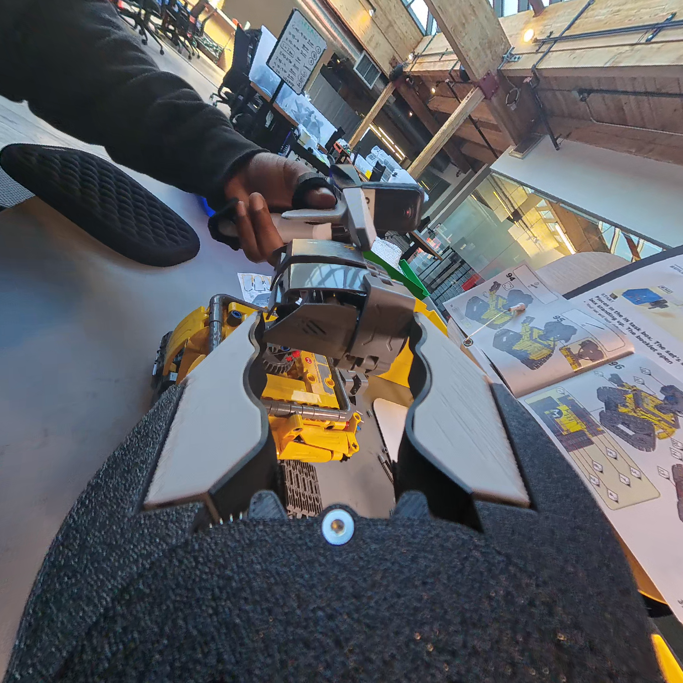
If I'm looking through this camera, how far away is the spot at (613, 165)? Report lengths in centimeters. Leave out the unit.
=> 384
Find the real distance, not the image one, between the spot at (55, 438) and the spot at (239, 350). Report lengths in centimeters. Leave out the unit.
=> 17
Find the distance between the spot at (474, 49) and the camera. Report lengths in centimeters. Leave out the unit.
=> 432
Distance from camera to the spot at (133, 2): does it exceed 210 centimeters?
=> Yes
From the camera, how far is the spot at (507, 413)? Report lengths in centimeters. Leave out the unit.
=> 8
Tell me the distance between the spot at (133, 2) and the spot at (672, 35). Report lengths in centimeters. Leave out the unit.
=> 609
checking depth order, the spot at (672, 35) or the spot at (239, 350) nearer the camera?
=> spot at (239, 350)
